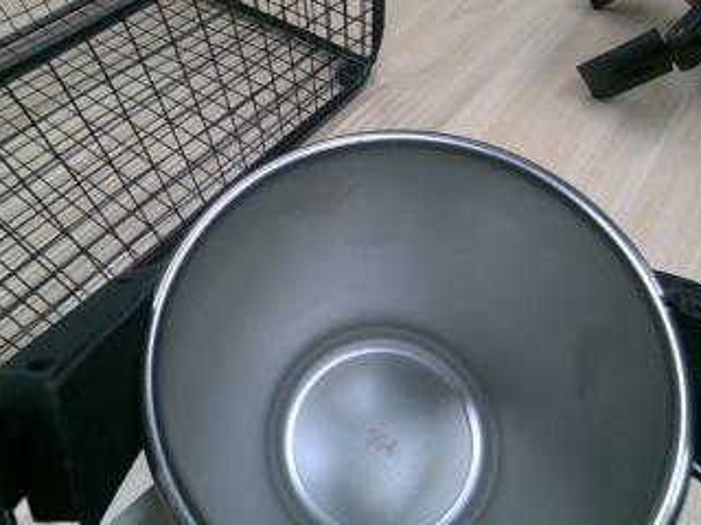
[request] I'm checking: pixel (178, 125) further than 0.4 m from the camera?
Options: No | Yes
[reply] No
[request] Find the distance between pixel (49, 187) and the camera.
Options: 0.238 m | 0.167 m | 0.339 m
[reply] 0.238 m
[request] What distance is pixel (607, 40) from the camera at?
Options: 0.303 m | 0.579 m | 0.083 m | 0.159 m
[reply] 0.303 m
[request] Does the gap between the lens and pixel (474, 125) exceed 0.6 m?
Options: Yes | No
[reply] No
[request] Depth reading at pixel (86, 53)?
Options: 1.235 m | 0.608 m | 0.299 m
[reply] 0.299 m
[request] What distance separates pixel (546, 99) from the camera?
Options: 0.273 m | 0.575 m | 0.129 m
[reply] 0.273 m
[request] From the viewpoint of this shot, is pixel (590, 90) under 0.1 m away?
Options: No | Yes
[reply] No
